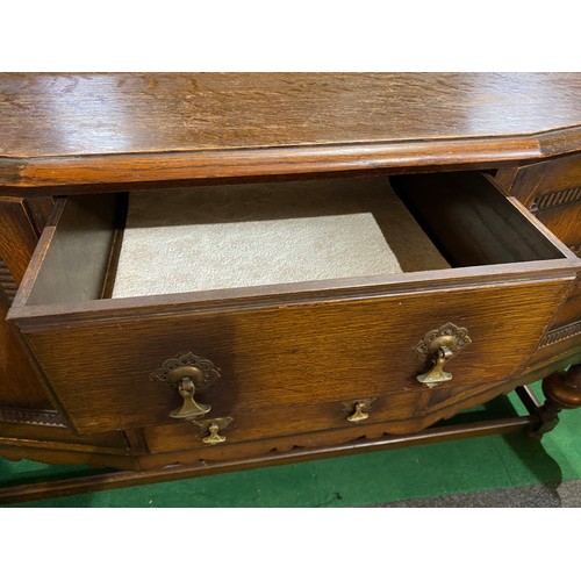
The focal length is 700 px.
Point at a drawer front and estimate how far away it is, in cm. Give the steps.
Location: (288, 353)
Endpoints: (47, 377), (544, 325)
Size in pixels = √((544 − 47)² + (377 − 325)²) = 500 px
Real size ≈ 57.1 cm
Distance = focal length × real size / size in pixels = 700 × 57.1 / 500 = 79.9 cm
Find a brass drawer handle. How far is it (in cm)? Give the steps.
Location: (188, 382)
Endpoints: (183, 353), (194, 417)
Size in pixels = √((194 − 183)² + (417 − 353)²) = 65 px
Real size ≈ 7.4 cm
Distance = focal length × real size / size in pixels = 700 × 7.4 / 65 = 79.7 cm
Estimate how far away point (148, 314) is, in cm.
72.8
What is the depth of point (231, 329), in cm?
75.9
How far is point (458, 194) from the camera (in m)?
1.015
